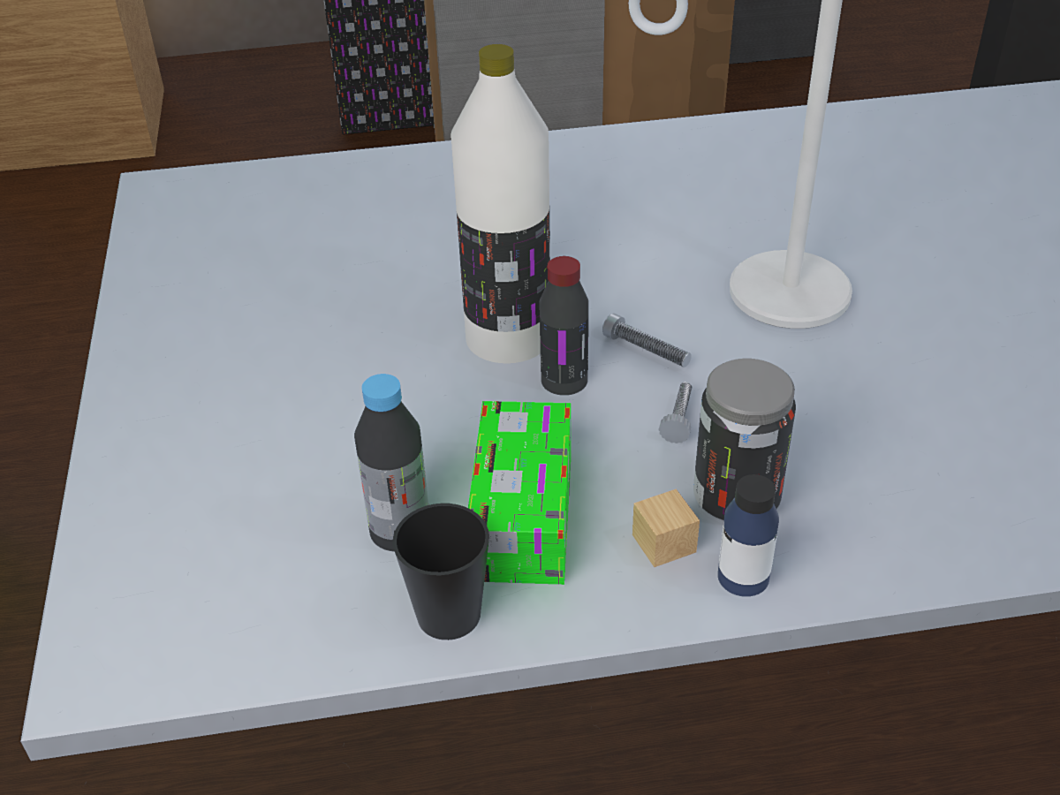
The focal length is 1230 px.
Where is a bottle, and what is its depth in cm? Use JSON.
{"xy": [564, 329], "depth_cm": 113.5}
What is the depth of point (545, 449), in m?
1.04
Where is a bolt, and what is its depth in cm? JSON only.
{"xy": [677, 420], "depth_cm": 111.6}
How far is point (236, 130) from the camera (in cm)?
341.6
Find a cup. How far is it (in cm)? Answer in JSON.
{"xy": [441, 550], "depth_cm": 98.1}
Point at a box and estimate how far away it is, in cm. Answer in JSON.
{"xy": [524, 489], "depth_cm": 100.5}
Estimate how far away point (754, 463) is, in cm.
100.3
